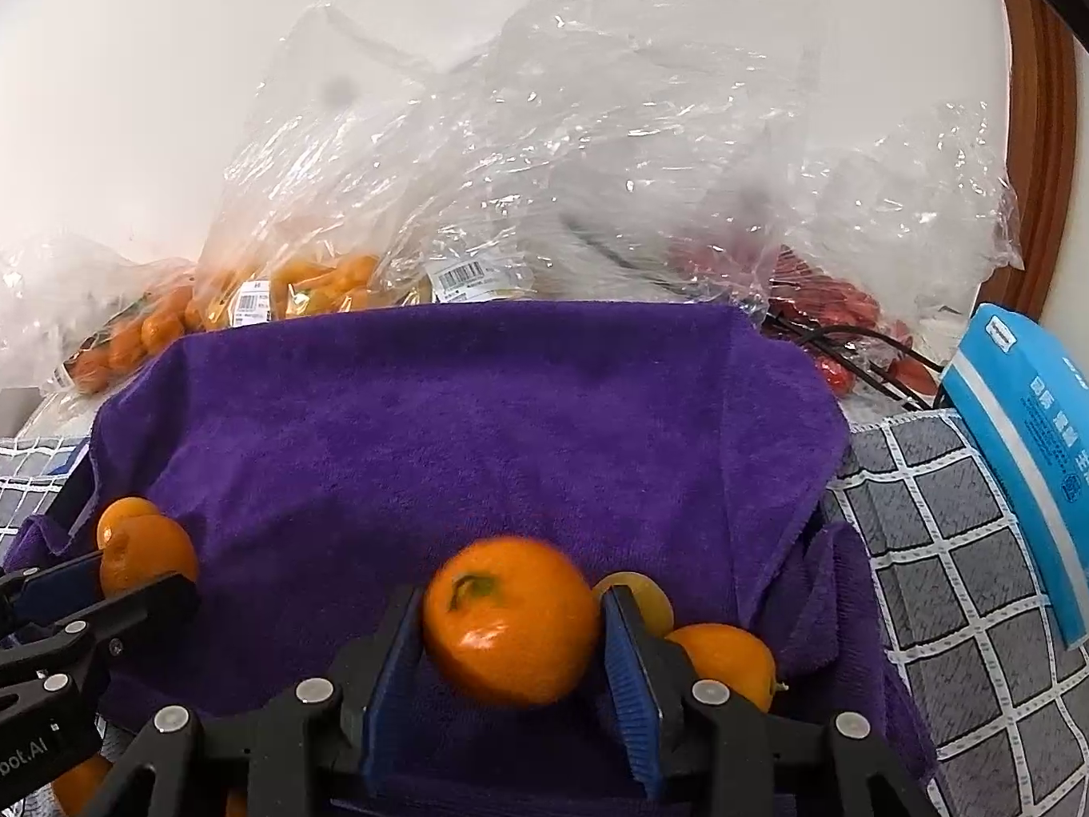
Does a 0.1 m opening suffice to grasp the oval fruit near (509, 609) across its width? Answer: Yes
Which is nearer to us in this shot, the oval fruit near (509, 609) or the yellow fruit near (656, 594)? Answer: oval fruit
